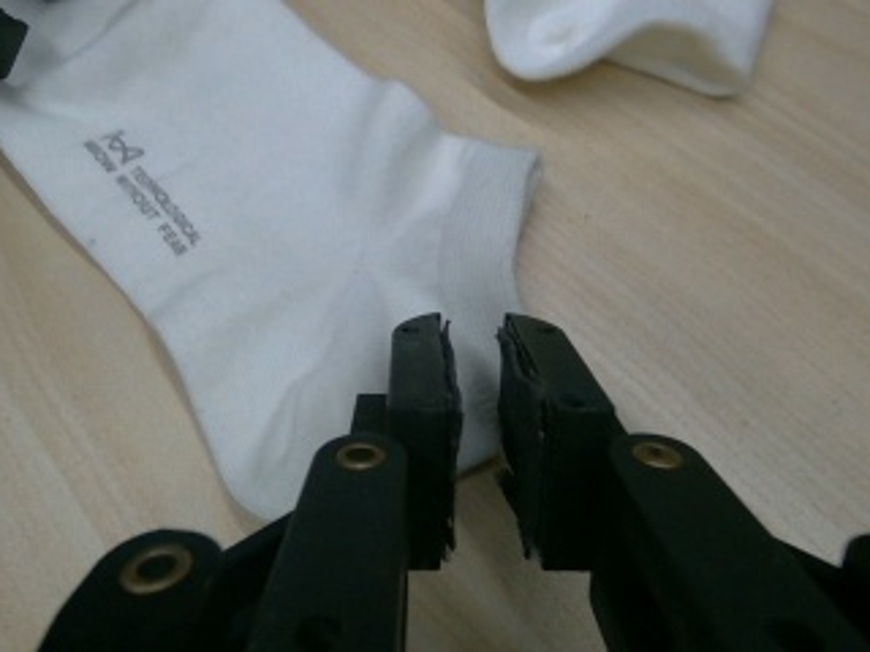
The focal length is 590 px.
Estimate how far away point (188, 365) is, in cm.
12.2
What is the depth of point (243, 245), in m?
0.122
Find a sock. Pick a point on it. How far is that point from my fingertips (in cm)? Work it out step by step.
Where the fingertips would meet: at (466, 371), depth ≈ 11.2 cm
Sock: at (254, 245), depth ≈ 12.2 cm
Ahead = object depth − fingertip depth = 12.2 − 11.2 = 1.0 cm
Right of the fingertips ≈ -4.3 cm
Down from the fingertips ≈ -2.5 cm
Total distance = √(ahead² + right² + down²) = √(1.0² + (-4.3)² + (-2.5)²) = 5.1 cm
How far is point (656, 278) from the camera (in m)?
0.129
